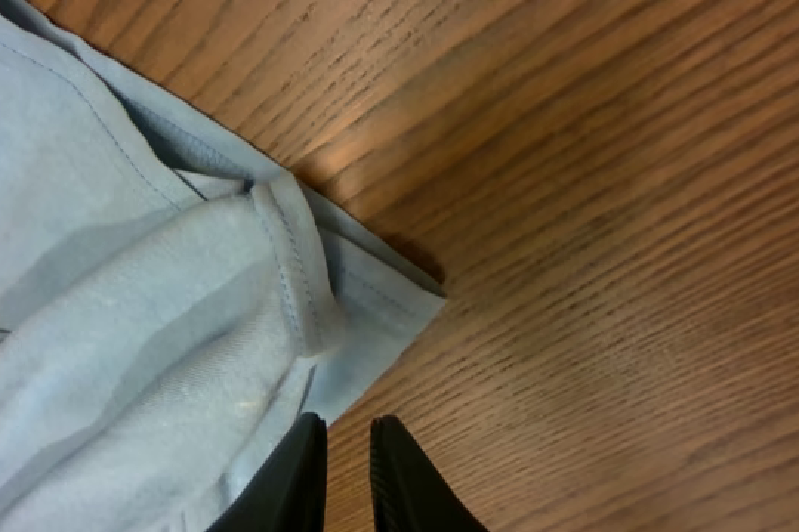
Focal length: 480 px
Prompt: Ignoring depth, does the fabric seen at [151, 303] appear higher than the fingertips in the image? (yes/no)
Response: yes

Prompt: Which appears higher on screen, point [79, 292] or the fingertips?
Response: point [79, 292]

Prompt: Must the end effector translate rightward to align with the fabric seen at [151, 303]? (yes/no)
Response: no

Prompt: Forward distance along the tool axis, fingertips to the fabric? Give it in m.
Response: 0.076 meters

